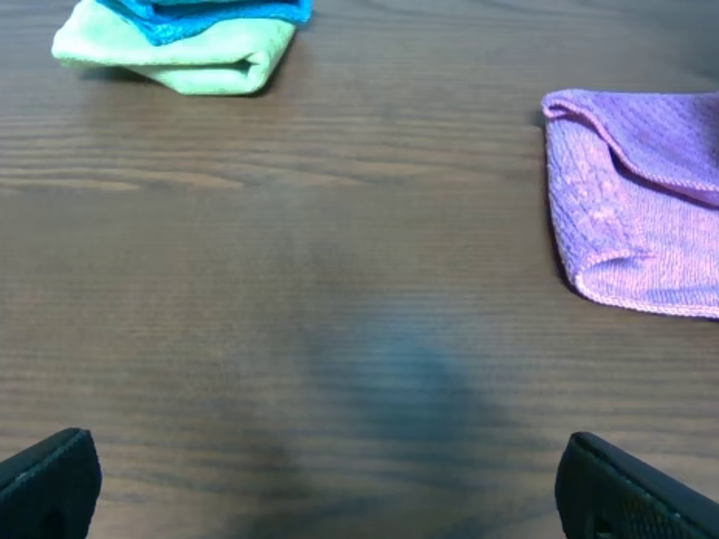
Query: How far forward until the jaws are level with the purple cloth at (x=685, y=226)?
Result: Approx. 19.5 centimetres.
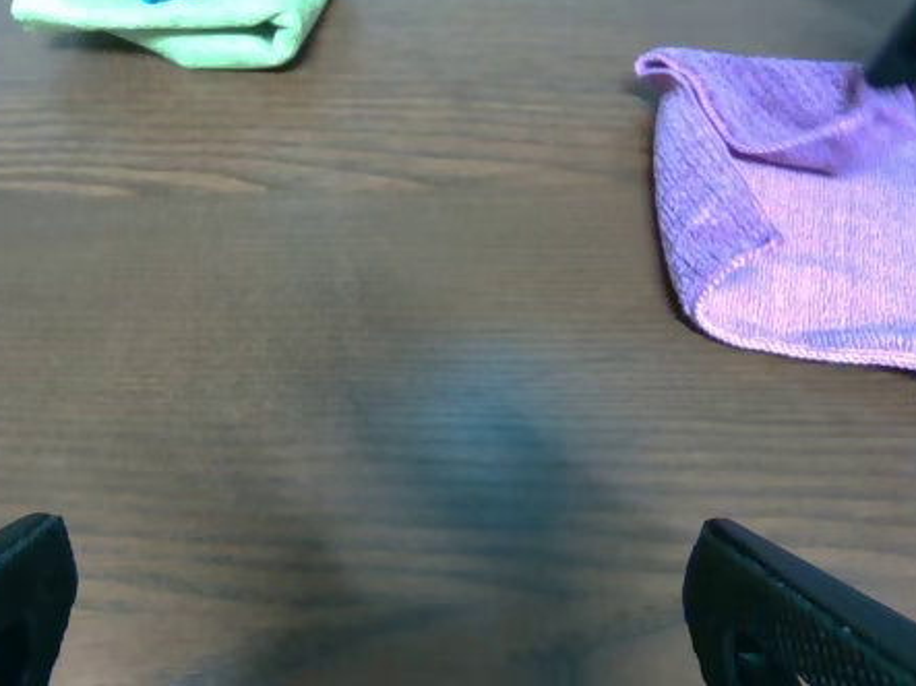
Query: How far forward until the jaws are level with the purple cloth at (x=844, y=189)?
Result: Approx. 22.5 centimetres.
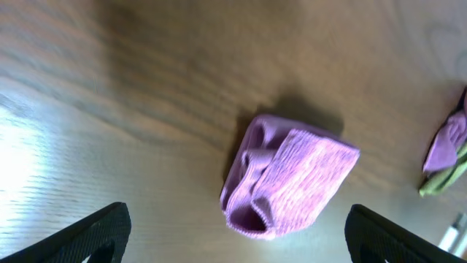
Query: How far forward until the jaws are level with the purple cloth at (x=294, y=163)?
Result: Approx. 11.0 centimetres.
